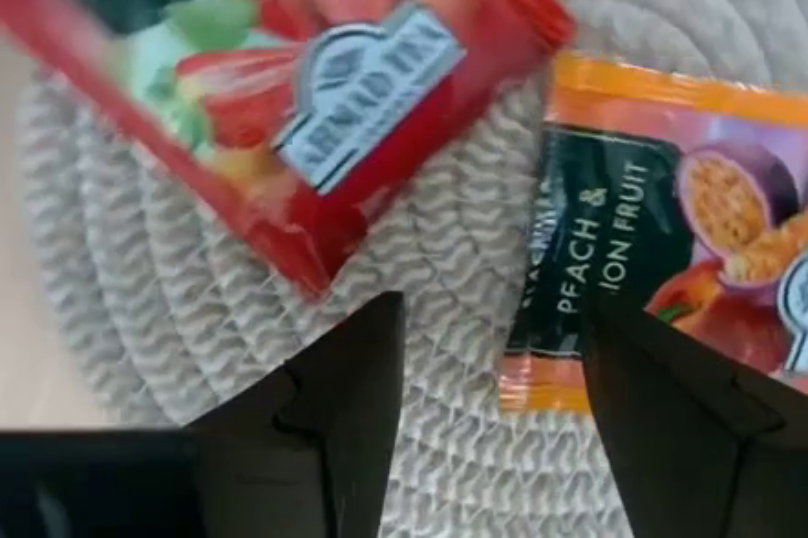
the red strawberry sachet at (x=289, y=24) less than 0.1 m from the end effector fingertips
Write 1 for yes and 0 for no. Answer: 1
